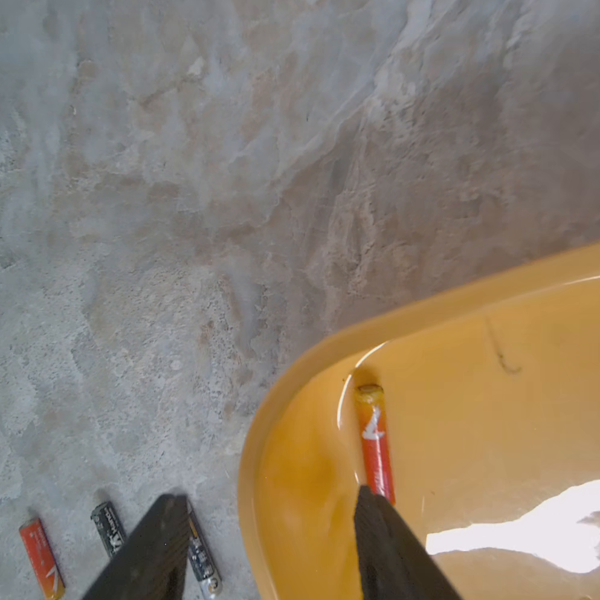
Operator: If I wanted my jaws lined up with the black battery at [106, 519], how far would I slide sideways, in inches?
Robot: 3.3 left
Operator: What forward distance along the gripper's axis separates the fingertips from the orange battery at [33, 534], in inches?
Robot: 3.0
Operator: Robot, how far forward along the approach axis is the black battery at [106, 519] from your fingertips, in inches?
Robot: 2.6
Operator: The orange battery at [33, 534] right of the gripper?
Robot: Nope
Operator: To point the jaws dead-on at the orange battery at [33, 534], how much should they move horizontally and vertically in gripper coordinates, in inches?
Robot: 5.2 left, 5.1 down
